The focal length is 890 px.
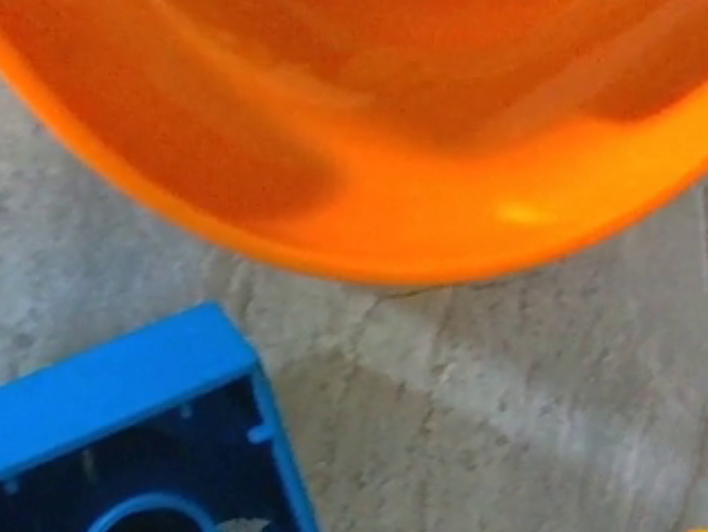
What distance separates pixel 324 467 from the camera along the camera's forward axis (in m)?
0.112

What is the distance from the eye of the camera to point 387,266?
85 millimetres

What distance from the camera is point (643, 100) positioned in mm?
96

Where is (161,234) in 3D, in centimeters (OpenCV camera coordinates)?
(-2.1, -0.3, 9.5)

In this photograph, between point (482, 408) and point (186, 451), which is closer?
point (186, 451)

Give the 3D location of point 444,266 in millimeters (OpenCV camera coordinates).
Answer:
(9, 0, 87)

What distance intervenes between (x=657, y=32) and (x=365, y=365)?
0.050 m

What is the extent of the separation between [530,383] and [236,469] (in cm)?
4.4

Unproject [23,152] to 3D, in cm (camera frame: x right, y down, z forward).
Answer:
(-3.4, -1.2, 8.8)

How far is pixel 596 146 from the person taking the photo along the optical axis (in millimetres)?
95

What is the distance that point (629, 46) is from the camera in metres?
0.096

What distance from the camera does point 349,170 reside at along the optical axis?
0.299ft

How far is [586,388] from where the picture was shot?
0.396 ft

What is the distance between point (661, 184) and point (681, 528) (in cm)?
6.6

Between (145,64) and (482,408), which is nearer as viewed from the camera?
(145,64)

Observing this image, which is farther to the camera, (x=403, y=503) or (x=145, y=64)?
(x=403, y=503)

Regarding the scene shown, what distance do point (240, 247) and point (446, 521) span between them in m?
0.059

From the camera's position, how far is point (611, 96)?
97 millimetres

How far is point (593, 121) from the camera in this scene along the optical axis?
96 mm

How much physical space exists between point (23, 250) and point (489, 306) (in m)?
0.056
